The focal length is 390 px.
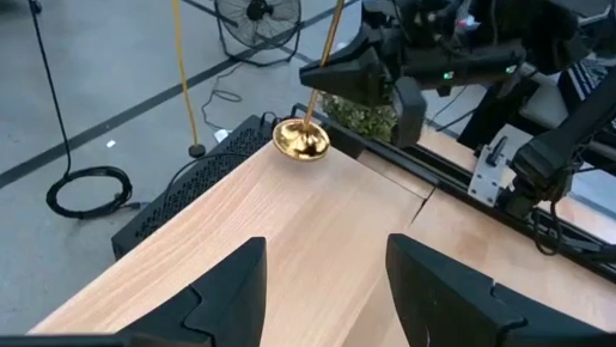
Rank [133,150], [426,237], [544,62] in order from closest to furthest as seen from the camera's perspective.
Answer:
[544,62], [426,237], [133,150]

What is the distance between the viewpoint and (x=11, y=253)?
1265 mm

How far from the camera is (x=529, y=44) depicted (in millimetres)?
384

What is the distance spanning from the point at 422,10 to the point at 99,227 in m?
1.445

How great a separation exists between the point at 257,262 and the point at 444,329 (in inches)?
1.60

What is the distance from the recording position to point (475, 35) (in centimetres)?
36.3

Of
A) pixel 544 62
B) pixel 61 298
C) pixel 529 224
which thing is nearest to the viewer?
pixel 544 62

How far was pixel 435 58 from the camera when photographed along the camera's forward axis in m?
0.361

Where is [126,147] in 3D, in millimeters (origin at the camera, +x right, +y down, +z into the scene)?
(-837, -118, 1737)

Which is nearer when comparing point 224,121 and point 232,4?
point 224,121

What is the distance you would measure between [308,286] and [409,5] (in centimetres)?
25.8

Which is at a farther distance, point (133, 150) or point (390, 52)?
point (133, 150)

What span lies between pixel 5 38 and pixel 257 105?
1.479m

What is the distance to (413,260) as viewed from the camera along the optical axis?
0.288ft

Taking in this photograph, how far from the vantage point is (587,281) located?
0.659 meters

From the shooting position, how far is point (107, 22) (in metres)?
2.486

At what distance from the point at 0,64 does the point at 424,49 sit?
7.822 ft

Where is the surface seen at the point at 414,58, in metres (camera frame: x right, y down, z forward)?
(0.096, -0.105, 0.359)

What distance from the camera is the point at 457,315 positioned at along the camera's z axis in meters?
0.070

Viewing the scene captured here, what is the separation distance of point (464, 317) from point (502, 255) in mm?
668

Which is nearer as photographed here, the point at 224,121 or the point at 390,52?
the point at 390,52

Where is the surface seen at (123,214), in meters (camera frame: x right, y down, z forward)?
(-0.726, 0.163, 1.481)

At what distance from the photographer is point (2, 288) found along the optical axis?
1178 millimetres
